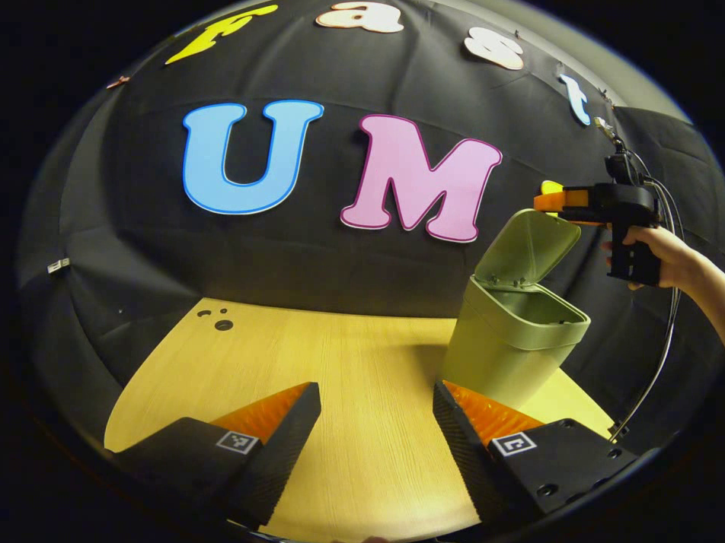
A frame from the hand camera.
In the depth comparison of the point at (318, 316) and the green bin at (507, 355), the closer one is the green bin at (507, 355).
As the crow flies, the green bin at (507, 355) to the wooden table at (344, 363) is 13.6in.
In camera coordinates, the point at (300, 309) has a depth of 27.4in.
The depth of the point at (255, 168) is 16.0in.
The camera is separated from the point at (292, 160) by 16.3in.
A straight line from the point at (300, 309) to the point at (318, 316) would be 2.5in long.
